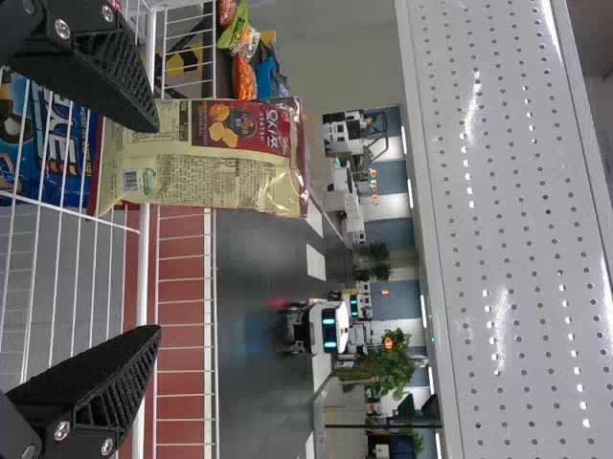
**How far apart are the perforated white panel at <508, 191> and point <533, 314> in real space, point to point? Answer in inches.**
5.3in

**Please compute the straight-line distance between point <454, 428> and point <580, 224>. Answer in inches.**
10.0in

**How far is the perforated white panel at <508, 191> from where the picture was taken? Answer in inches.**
16.4in

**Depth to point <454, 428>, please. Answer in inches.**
15.2in

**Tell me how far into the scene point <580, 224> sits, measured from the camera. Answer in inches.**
15.7in

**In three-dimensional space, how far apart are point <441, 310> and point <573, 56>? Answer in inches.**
13.1in

